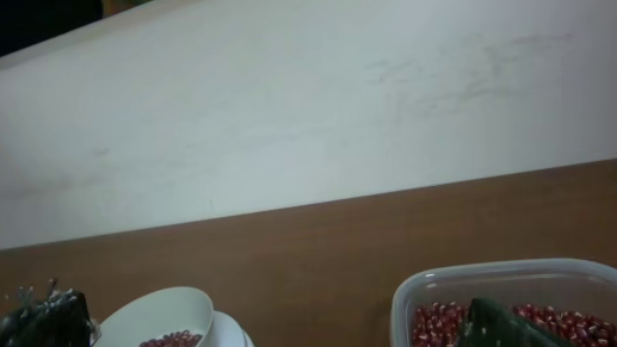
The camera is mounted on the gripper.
camera-nearest of the tub at column 523, row 291 and the bowl at column 160, row 327: the tub
camera-nearest of point column 599, row 2 and point column 265, row 155: point column 599, row 2
camera-nearest of point column 23, row 67 and point column 525, row 28: point column 525, row 28
camera range to point column 462, row 48: 55.0 centimetres
depth at point column 491, row 132: 58.9 centimetres
point column 599, row 2 to the bowl at column 160, row 327 straight line: 64.1 centimetres
point column 161, row 24 z distance from camera: 59.9 centimetres
